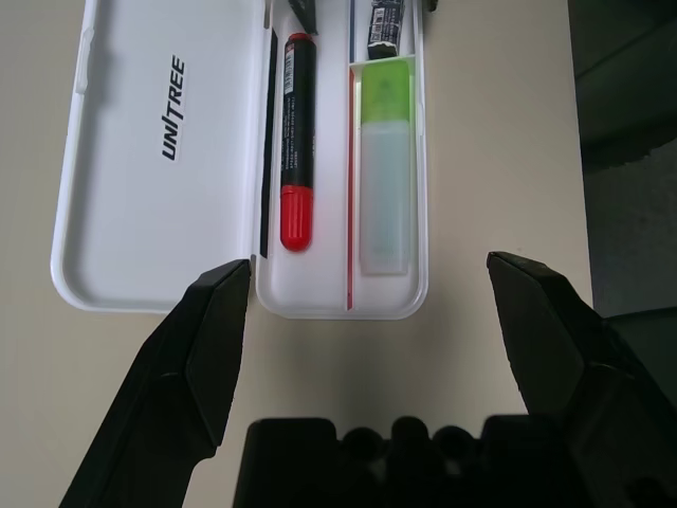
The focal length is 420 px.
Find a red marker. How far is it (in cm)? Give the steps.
Location: (299, 50)
Opposite edges: (295, 251), (300, 33)
Size in pixels = √((300 − 295)² + (251 − 33)²) = 218 px
True size ≈ 12.4 cm
Depth = focal length × true size ÷ size in pixels = 420 × 12.4 ÷ 218 = 23.9 cm
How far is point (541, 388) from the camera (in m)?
0.091
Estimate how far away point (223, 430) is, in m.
0.097
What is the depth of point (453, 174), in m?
0.213
